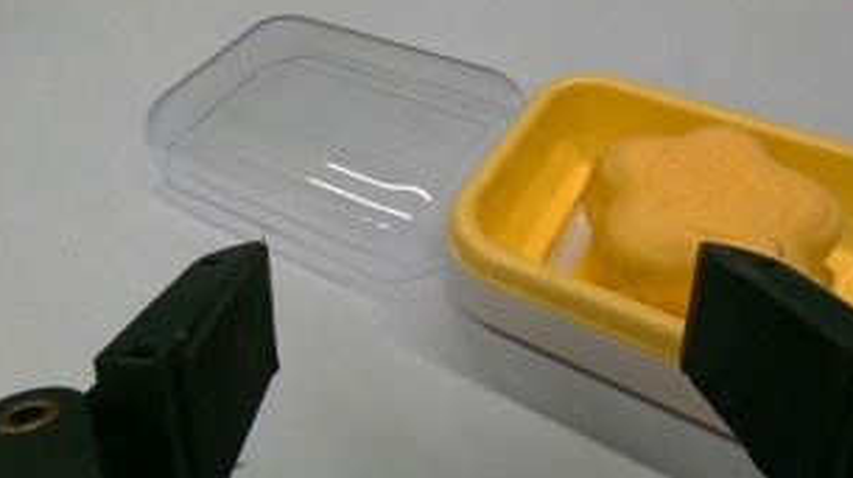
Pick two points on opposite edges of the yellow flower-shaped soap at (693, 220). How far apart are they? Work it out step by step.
True span: about 6.1 cm
Edges: (595, 235), (833, 201)
Span in pixels = sqrt((833 - 595)^2 + (235 - 201)^2) = 240 px
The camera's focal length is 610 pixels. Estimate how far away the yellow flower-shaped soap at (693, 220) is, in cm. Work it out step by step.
Depth = focal length * true span / span in pixels = 610 * 6.1 / 240 = 15.5 cm
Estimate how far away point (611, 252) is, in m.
0.15
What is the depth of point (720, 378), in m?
0.09
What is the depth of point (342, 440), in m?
0.17
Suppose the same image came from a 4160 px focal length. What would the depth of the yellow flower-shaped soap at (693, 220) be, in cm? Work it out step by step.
Depth = focal length * true span / span in pixels = 4160 * 6.1 / 240 = 105.7 cm
